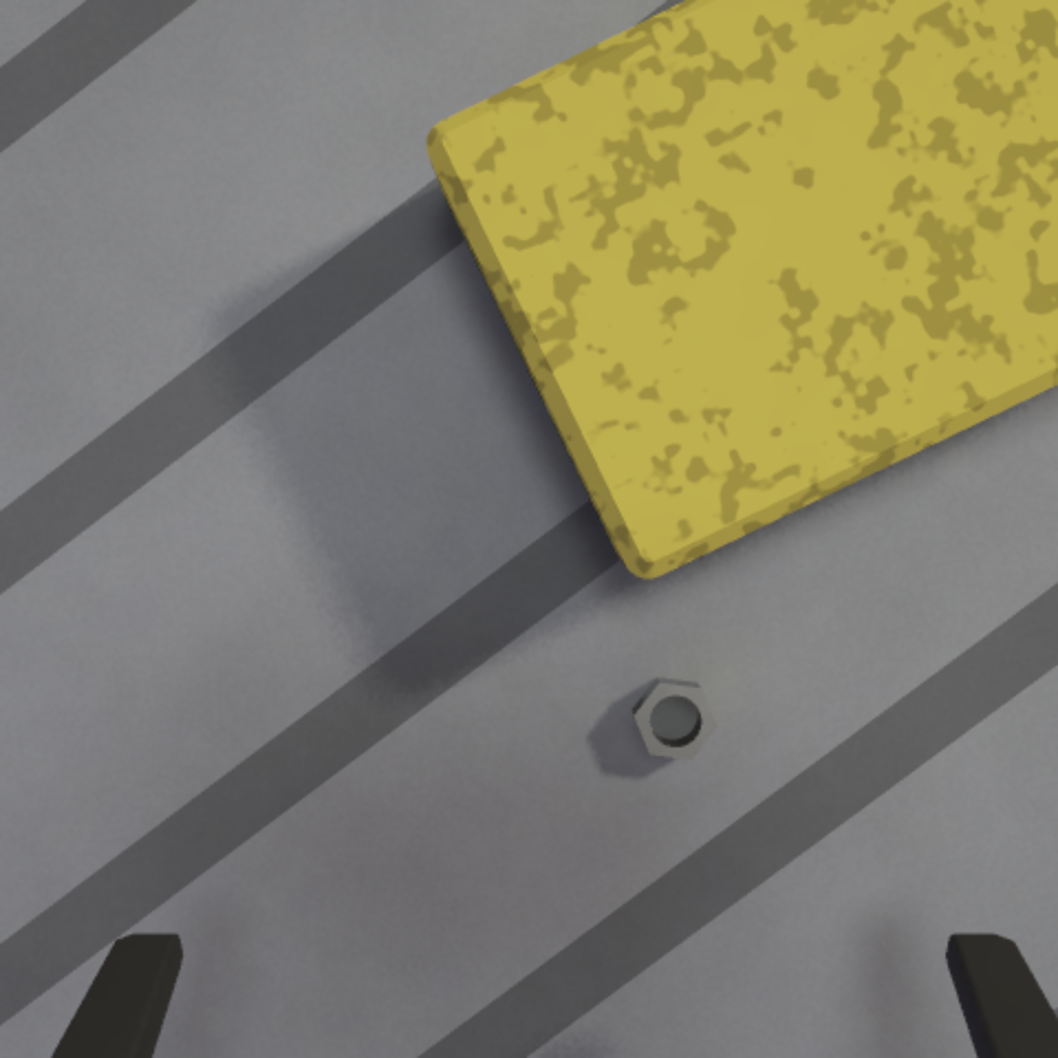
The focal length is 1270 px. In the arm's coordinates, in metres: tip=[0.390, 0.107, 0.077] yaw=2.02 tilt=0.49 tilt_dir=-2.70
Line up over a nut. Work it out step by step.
Nut: pixel (688, 741)
Spot straight below the gripper: (561, 852)
Error right in the picture ≈ 0.018 m
Error up in the picture ≈ 0.016 m
Picture right, in the arm's axes = (cos(yaw), sin(yaw)) = (cos(2.02), sin(2.02)) = (-0.434, 0.901)
Picture up, in the arm's axes = (-sin(yaw), cos(yaw)) = (-0.901, -0.434)
Move = error right × picture right + error up × picture up = 0.018 × (-0.434, 0.901) + 0.016 × (-0.901, -0.434) = (-0.022, 0.009) m
Target = tip + move = (0.390, 0.107) + (-0.022, 0.009) = (0.368, 0.116) m
Distance to move = √((-0.022)² + 0.009²) = 0.024 m
Already lined up (within 0.02 m)? 0.024 ≥ 0.02, so no
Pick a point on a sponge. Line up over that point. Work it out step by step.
Sponge: pixel (843, 232)
Spot straight below the gripper: (561, 852)
Error right in the picture ≈ 0.032 m
Error up in the picture ≈ 0.078 m
Picture right, in the arm's axes = (cos(yaw), sin(yaw)) = (cos(2.02), sin(2.02)) = (-0.434, 0.901)
Picture up, in the arm's axes = (-sin(yaw), cos(yaw)) = (-0.901, -0.434)
Move = error right × picture right + error up × picture up = 0.032 × (-0.434, 0.901) + 0.078 × (-0.901, -0.434) = (-0.084, -0.005) m
Target = tip + move = (0.390, 0.107) + (-0.084, -0.005) = (0.306, 0.102) m
Distance to move = √((-0.084)² + (-0.005)²) = 0.084 m
Already lined up (within 0.02 m)? 0.084 ≥ 0.02, so no
